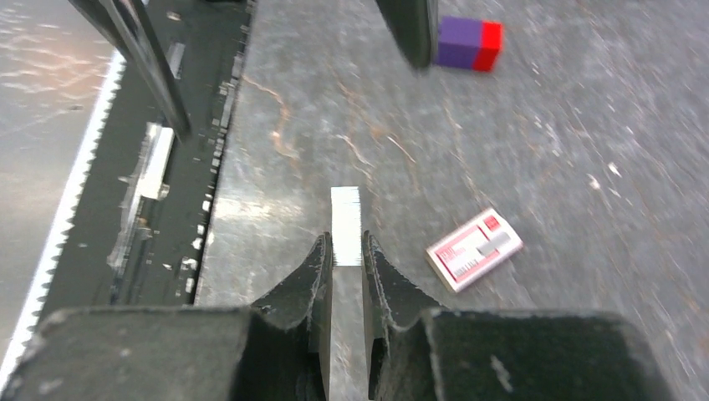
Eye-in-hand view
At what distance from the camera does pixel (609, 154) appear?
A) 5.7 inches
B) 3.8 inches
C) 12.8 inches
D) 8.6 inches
C

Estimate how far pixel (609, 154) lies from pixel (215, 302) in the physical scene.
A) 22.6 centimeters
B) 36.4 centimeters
B

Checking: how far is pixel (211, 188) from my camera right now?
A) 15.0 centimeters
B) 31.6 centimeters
B

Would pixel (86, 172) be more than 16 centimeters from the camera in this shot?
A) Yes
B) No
A

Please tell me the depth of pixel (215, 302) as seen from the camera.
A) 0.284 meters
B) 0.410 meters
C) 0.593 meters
A

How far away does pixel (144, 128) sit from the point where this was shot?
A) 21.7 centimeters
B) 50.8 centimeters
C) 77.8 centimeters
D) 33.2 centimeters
D

